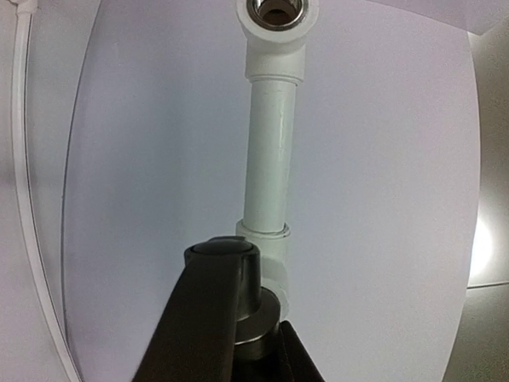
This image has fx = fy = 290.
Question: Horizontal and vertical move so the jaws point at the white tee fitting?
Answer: Right: 2.2 cm and up: 10.8 cm.

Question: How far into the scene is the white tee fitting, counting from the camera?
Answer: 11.6 cm.

